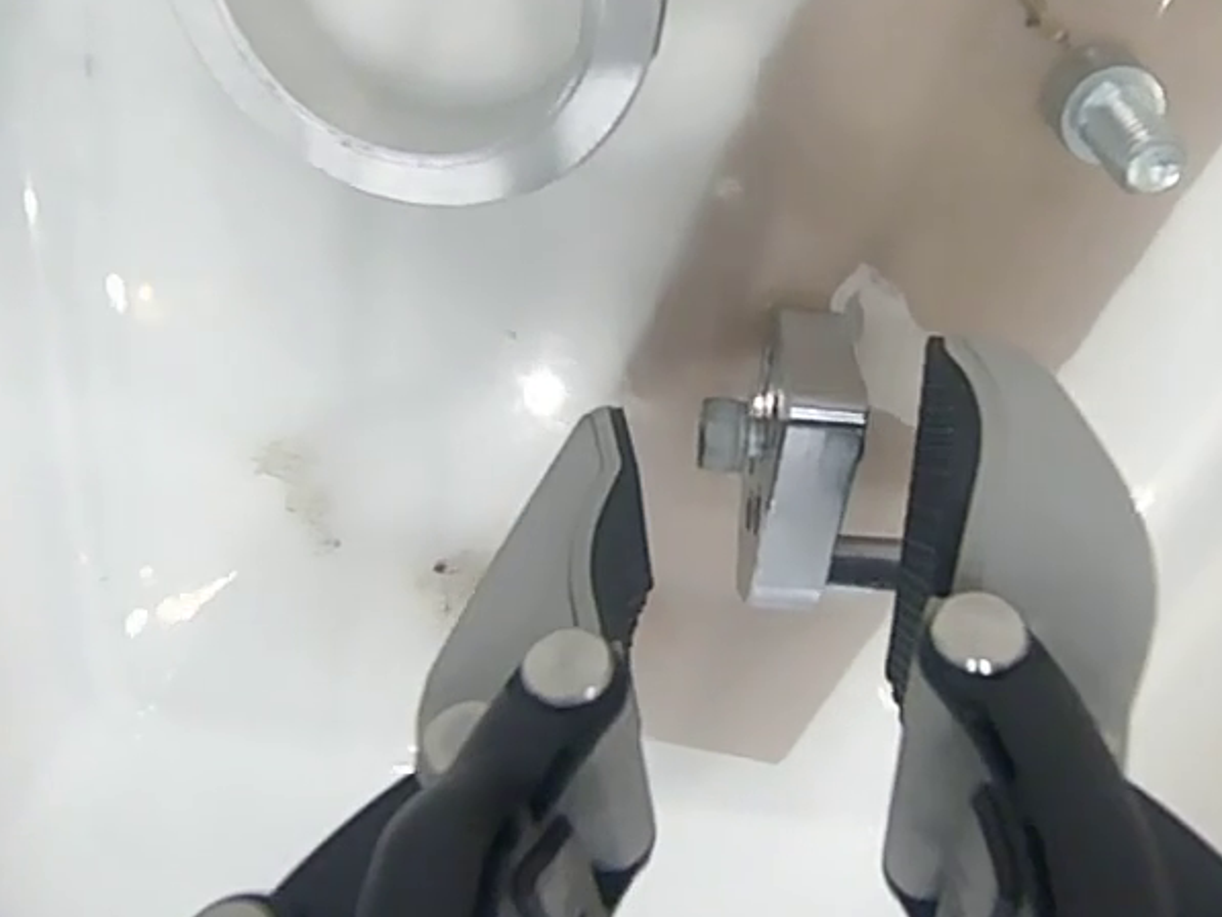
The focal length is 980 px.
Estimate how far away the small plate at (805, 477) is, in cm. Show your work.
Real size ≈ 3.5 cm
Edges: (771, 339), (807, 604)
Size in the image = √((807 − 771)² + (604 − 339)²) = 267 px
Distance = focal length × real size ÷ size in the image = 980 × 3.5 ÷ 267 = 12.8 cm
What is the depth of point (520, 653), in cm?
9.4
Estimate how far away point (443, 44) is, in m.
0.110
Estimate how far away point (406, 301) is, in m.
0.132
